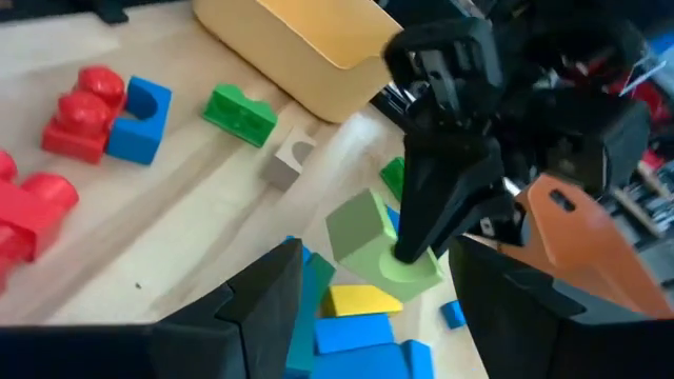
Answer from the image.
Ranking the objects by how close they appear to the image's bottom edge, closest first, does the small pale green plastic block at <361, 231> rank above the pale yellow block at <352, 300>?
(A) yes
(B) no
B
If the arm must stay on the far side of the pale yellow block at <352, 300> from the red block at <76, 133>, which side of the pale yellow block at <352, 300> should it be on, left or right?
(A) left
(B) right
B
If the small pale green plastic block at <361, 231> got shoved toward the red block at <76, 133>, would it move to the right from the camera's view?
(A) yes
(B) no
B
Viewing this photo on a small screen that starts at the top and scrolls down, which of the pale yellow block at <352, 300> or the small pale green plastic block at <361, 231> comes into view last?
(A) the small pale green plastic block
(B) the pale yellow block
B
